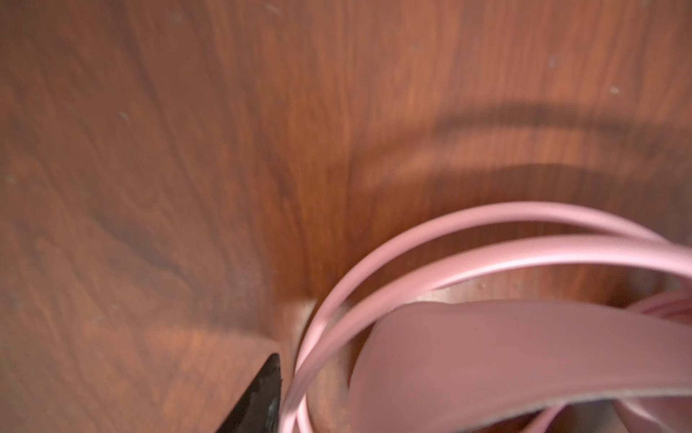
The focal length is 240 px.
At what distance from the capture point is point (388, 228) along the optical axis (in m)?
0.09

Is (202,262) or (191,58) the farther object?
(202,262)

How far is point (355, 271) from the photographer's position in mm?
92

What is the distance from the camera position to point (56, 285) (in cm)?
9.0

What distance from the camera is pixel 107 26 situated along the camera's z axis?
0.07 metres

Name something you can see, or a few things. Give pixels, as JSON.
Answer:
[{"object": "thin pink bands", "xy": [374, 258]}, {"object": "wide strap", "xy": [487, 356]}]

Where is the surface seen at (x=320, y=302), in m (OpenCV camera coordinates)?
(-0.008, 0.030, 0.101)

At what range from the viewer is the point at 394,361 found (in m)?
0.07

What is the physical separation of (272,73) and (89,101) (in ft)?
0.18

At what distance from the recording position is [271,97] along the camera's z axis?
0.07m

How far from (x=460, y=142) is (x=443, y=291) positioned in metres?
0.06

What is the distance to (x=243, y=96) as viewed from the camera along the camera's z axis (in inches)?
2.91

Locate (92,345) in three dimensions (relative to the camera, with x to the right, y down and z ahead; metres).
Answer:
(-0.102, 0.046, 0.100)

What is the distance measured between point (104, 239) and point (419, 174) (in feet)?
0.37

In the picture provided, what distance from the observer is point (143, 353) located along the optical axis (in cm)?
10.3

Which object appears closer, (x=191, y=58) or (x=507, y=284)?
(x=191, y=58)

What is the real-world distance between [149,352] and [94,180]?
69 mm
